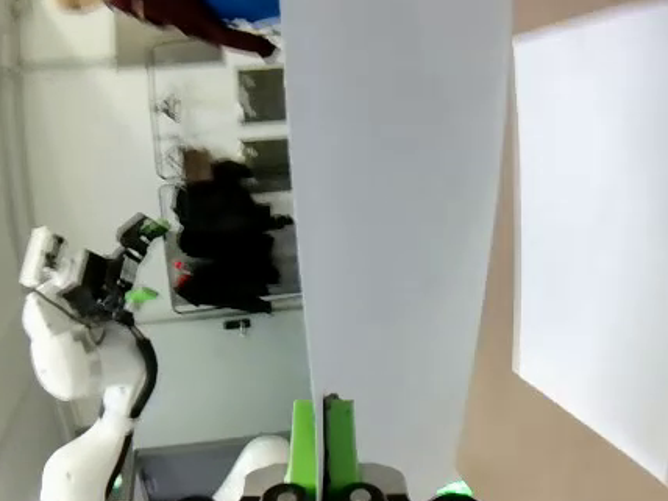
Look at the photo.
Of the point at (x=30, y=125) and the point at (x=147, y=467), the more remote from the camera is the point at (x=147, y=467).
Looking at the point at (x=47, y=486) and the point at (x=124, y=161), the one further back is the point at (x=124, y=161).
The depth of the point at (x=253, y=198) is 4.21 meters.
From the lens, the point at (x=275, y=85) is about 4.05 meters away.
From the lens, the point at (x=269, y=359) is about 4.64 meters away.
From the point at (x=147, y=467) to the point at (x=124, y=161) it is 2.68 meters.
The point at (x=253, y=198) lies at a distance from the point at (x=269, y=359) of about 1.37 meters.
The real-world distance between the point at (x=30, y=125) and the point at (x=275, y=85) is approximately 1.90 meters.
